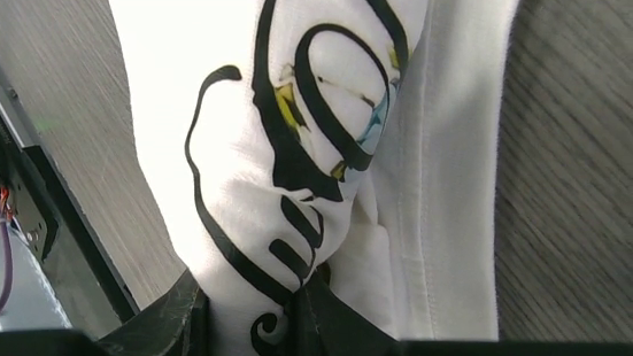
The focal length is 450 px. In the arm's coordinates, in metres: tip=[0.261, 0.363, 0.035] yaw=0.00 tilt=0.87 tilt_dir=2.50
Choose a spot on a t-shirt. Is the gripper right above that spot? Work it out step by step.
T-shirt: pixel (315, 79)
Spot straight below the gripper: (303, 245)
Offset right in the picture ≈ 0.036 m
Offset up in the picture ≈ 0.065 m
Picture right, in the arm's axes = (cos(yaw), sin(yaw)) = (cos(0.00), sin(0.00)) = (1.000, 0.000)
Picture up, in the arm's axes = (-sin(yaw), cos(yaw)) = (0.000, 1.000)
Move = offset right × picture right + offset up × picture up = 0.036 × (1.000, 0.000) + 0.065 × (0.000, 1.000) = (0.036, 0.065) m
Target = tip + move = (0.261, 0.363) + (0.036, 0.065) = (0.297, 0.428) m
Length of the move = √(0.036² + 0.065²) = 0.074 m
Lined up (within 0.02 m)? 0.074 ≥ 0.02, so no
